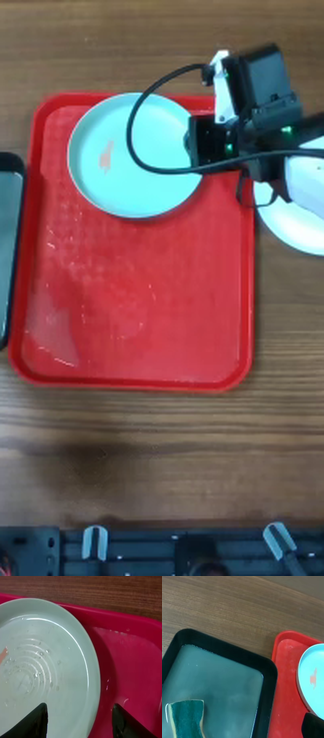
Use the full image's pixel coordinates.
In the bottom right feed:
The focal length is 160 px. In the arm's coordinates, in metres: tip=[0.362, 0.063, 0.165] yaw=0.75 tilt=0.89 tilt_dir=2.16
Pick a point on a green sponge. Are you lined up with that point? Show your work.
Green sponge: pixel (187, 723)
Going straight down, the gripper lands at: (201, 730)
Error right in the picture ≈ -0.020 m
Error up in the picture ≈ 0.008 m
Picture right, in the arm's axes = (cos(yaw), sin(yaw)) = (cos(0.75), sin(0.75)) = (0.732, 0.682)
Picture up, in the arm's axes = (-sin(yaw), cos(yaw)) = (-0.682, 0.732)
Move = error right · picture right + error up · picture up = -0.020 · (0.732, 0.682) + 0.008 · (-0.682, 0.732) = (-0.020, -0.008) m
Goal = tip + move = (0.362, 0.063) + (-0.020, -0.008) = (0.342, 0.055) m
Length of the move = √((-0.020)² + (-0.008)²) = 0.022 m
Lined up (within 0.02 m)? 0.022 ≥ 0.02, so no
